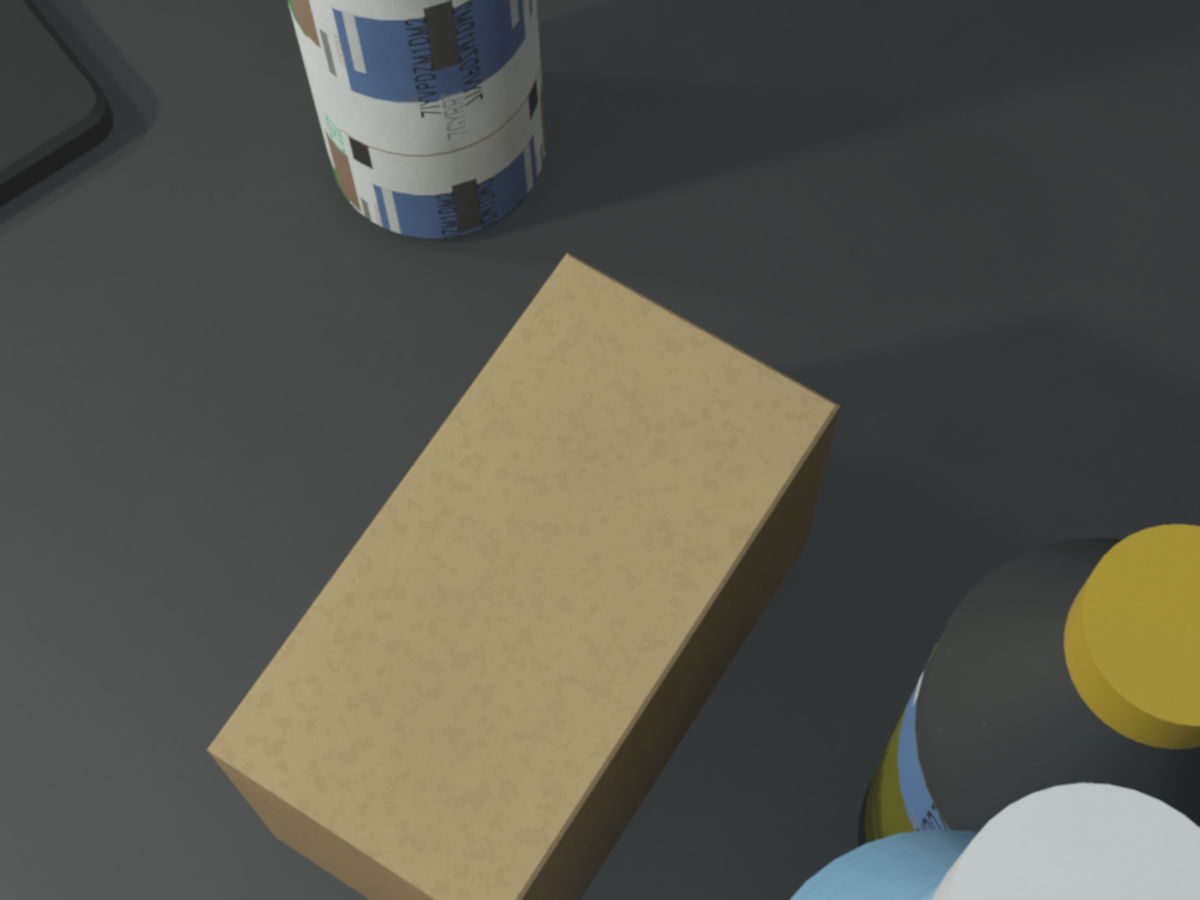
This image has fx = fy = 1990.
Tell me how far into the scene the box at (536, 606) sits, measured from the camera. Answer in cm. About 36.7 centimetres.
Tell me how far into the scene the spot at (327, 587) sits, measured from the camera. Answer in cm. About 36.9 centimetres.
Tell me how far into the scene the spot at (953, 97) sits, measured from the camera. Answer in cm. About 49.9 centimetres.
